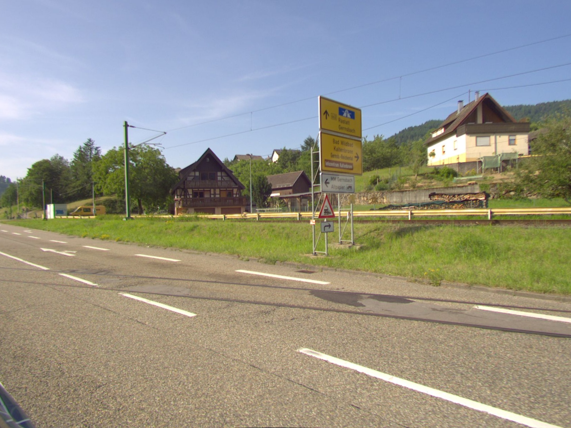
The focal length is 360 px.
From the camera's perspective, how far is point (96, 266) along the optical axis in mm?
10657

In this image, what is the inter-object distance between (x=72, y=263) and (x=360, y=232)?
9830 mm

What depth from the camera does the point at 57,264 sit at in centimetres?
1112

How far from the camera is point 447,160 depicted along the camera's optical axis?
56555 millimetres

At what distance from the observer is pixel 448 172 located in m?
43.7

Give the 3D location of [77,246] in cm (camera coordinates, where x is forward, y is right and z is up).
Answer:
(1769, -1050, -158)

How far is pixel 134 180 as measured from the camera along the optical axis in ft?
183

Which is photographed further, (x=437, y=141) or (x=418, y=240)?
(x=437, y=141)

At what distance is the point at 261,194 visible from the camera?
45.0 metres

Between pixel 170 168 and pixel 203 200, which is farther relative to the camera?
pixel 170 168

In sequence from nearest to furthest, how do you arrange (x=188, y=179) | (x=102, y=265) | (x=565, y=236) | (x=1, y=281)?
(x=1, y=281)
(x=565, y=236)
(x=102, y=265)
(x=188, y=179)

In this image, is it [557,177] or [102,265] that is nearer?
[102,265]

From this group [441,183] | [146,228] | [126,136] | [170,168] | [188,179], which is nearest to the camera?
[146,228]

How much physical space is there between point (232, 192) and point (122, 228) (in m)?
29.1

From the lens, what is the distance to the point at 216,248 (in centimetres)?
1375

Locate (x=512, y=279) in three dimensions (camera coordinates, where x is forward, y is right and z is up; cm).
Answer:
(709, 444, -125)

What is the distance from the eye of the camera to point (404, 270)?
8.54m

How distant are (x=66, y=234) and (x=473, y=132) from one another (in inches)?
2007

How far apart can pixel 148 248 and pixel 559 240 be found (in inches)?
612

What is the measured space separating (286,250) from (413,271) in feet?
16.3

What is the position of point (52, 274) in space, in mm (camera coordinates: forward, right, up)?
(9266, -6156, -1554)

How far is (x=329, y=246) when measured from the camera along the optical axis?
12117 mm

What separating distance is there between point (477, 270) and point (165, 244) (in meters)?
12.7
